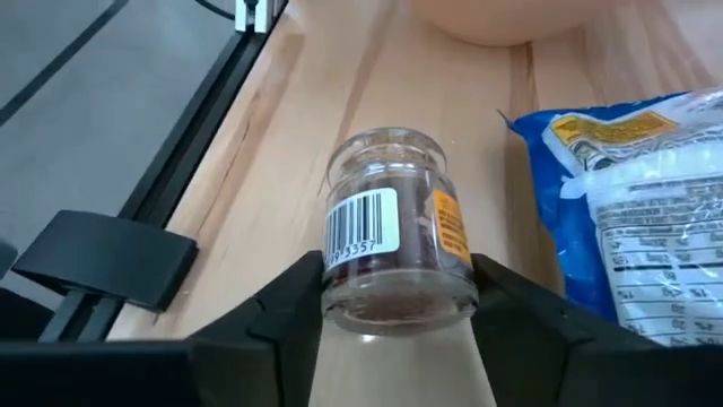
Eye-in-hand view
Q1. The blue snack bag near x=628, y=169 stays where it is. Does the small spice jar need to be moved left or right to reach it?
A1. right

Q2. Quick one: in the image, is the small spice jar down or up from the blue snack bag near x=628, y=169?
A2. down

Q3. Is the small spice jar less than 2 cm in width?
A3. No

